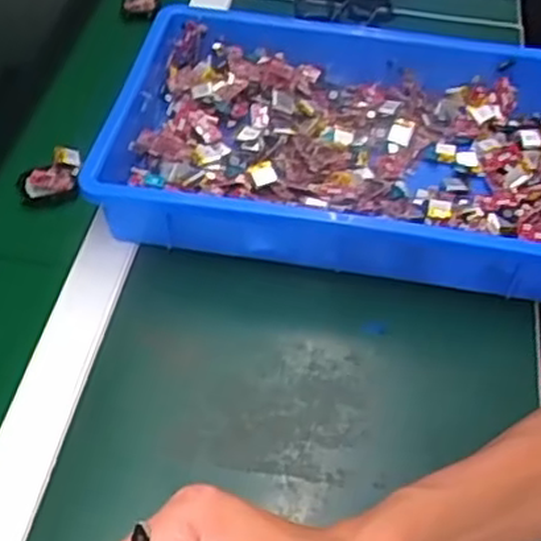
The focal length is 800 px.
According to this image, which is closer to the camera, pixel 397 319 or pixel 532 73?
pixel 397 319

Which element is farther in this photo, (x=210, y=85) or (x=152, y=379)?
(x=210, y=85)

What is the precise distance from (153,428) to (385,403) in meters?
0.152

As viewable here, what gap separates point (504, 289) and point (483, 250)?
0.046 meters

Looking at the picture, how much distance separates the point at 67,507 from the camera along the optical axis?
17.98 inches

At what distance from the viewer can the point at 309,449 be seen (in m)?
0.491

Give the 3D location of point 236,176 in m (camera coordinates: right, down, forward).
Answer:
(-0.026, -0.072, 0.614)

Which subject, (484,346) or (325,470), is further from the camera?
(484,346)

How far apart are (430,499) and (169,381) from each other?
195 mm

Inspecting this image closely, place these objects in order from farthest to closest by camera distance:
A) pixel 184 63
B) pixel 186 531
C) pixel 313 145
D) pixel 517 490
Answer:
pixel 184 63
pixel 313 145
pixel 517 490
pixel 186 531

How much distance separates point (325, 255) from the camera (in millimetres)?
572

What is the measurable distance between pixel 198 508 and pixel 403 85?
1.493ft

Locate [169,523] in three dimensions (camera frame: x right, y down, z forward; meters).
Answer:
(-0.046, 0.115, 0.355)

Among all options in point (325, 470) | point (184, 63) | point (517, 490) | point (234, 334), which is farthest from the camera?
point (184, 63)

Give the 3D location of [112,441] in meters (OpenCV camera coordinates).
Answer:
(-0.097, 0.105, 0.483)

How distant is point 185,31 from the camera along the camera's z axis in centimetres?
71.0

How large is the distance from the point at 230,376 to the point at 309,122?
26.1cm

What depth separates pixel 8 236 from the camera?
0.616m

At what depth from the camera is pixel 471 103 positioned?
0.713 meters

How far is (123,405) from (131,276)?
0.107 m

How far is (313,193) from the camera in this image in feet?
2.009

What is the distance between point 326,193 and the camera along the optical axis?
611 millimetres

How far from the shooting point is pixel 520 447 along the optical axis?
427 millimetres
